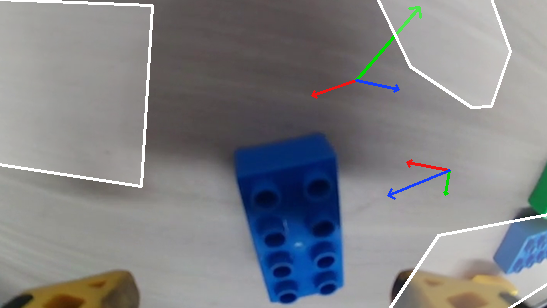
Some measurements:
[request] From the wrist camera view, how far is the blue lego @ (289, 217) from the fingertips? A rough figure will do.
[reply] 3 cm
